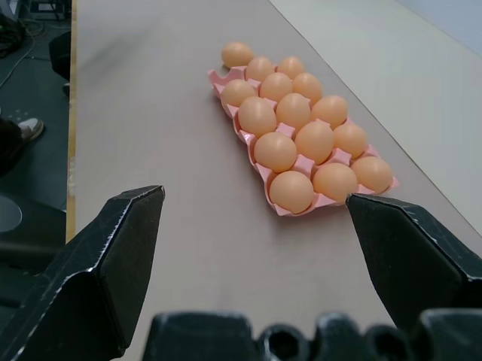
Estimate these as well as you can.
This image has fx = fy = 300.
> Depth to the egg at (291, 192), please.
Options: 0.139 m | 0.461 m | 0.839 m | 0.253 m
0.253 m
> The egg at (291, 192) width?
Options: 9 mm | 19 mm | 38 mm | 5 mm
38 mm
